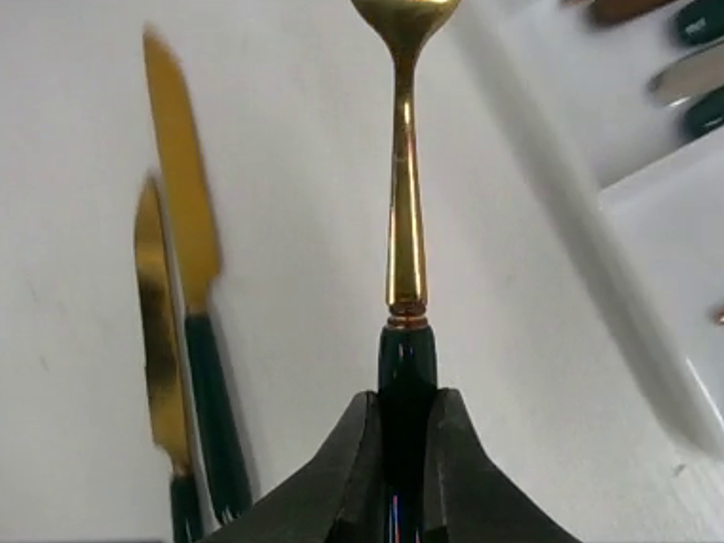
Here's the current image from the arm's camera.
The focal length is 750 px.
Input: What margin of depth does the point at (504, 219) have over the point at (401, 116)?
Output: 5.2 inches
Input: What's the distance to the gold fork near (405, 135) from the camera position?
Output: 5.5 inches
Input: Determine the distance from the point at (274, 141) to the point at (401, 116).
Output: 6.3 inches
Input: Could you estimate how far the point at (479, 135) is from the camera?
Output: 10.9 inches
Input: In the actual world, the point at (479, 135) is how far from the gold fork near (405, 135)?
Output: 5.7 inches
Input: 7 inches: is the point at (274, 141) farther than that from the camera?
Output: yes
